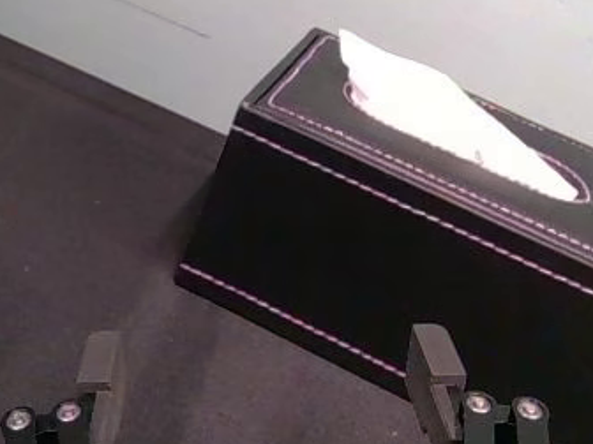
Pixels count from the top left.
The black tissue box near (479,247) sits 0.264 meters from the camera.
The point at (73,134) sits 0.376 meters from the camera.
The point at (535,242) sits 0.258 meters from the camera.
The point at (237,208) sits 0.284 meters from the camera.
The point at (572,36) sits 0.600 meters from the camera.
